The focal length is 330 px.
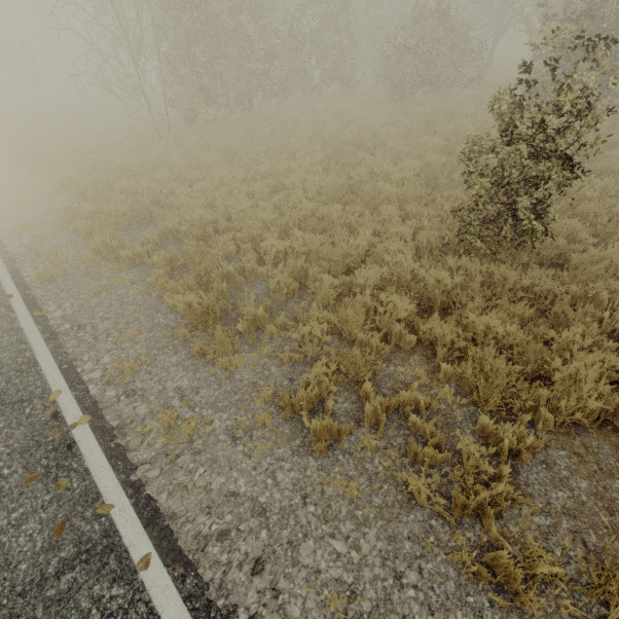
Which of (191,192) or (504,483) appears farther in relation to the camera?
(191,192)

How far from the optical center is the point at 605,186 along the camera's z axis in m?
7.49

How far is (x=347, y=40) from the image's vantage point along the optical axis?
658 inches

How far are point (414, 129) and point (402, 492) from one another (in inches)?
474

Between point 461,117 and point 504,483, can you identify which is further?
point 461,117

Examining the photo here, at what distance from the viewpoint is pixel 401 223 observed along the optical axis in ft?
22.9

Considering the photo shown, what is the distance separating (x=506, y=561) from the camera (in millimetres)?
2551

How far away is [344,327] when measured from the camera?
15.1ft

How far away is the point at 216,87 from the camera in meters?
14.0

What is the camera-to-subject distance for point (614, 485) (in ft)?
10.3

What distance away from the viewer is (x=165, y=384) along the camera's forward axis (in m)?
4.39

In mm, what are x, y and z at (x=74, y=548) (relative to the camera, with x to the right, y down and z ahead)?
(-2058, 2092, 2849)

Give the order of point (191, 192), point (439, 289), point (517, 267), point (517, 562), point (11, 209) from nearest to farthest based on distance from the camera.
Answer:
point (517, 562) → point (439, 289) → point (517, 267) → point (191, 192) → point (11, 209)

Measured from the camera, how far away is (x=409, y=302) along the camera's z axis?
17.5 feet

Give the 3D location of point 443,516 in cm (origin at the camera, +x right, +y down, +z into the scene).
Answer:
(122, 189, 302)

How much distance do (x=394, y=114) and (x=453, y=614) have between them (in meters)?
15.6

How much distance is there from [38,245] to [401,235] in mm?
8546

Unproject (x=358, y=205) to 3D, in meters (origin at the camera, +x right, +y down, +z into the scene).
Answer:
(1.17, -2.51, 7.92)

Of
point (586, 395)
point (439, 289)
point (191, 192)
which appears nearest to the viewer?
point (586, 395)

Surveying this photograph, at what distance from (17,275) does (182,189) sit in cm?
465

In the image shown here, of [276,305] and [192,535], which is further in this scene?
[276,305]

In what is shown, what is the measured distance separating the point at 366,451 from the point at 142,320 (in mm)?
4118

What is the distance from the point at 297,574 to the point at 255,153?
12.1 meters
